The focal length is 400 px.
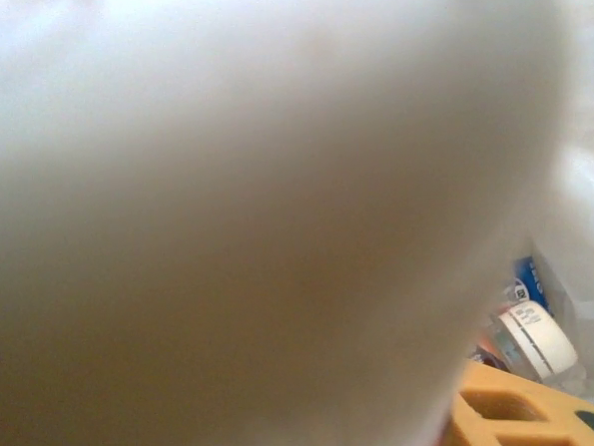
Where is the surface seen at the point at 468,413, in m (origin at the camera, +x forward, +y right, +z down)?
(0.062, 0.027, 0.030)

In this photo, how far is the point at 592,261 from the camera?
0.607 ft

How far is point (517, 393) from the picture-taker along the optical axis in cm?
6.9

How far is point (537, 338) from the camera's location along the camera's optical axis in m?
0.171

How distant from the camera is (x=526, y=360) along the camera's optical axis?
0.171m

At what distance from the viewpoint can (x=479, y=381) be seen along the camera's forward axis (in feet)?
0.237

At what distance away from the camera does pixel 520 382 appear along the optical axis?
0.071m

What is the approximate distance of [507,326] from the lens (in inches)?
6.94

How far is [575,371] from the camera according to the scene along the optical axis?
0.163m

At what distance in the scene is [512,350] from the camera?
0.173 meters

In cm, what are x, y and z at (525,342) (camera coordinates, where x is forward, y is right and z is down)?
(17.2, 10.1, 5.2)

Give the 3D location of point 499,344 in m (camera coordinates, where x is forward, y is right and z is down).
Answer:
(0.176, 0.091, 0.055)
